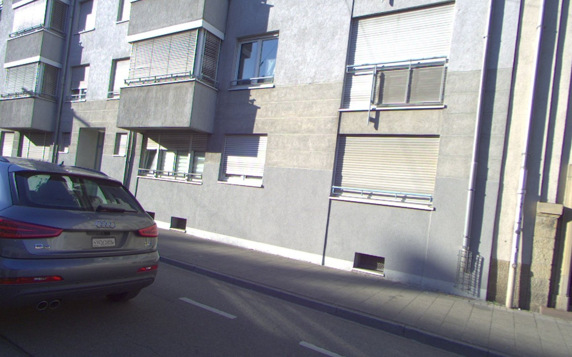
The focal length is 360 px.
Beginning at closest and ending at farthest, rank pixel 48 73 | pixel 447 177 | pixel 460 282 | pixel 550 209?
pixel 550 209, pixel 460 282, pixel 447 177, pixel 48 73

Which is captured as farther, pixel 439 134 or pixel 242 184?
pixel 242 184

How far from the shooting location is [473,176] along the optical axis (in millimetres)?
6639

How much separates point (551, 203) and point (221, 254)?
6.72m

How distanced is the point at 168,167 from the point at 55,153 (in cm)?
712

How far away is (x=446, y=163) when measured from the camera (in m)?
7.05

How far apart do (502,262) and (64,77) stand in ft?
57.4

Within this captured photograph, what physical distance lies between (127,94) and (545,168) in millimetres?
11375

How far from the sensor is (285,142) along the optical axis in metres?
9.25

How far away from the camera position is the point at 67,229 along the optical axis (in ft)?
9.54

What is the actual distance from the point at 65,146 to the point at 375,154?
539 inches

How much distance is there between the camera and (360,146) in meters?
8.23

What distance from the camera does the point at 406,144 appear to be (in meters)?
7.64

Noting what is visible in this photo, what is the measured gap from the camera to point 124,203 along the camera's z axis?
4255 millimetres

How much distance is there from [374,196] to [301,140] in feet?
7.65

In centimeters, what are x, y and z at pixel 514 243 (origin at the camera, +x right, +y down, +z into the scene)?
(414, 113, 627)

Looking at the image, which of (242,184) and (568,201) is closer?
(568,201)

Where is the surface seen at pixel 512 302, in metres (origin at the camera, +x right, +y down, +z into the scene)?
(3.99, 2.09, 6.01)

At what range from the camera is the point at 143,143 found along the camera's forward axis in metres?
12.6

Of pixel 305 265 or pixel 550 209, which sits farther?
pixel 305 265

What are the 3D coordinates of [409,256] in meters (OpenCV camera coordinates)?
(2.55, 1.55, 7.20)

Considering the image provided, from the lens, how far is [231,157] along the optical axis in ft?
33.9

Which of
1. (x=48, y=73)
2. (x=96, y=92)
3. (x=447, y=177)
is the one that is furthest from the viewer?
(x=48, y=73)
